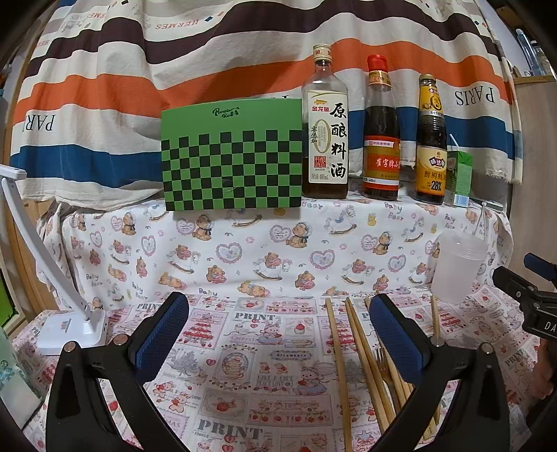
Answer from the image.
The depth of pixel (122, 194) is 11.5 inches.
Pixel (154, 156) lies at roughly 11.6 inches from the camera.
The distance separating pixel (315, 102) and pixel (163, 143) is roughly 8.4 inches.
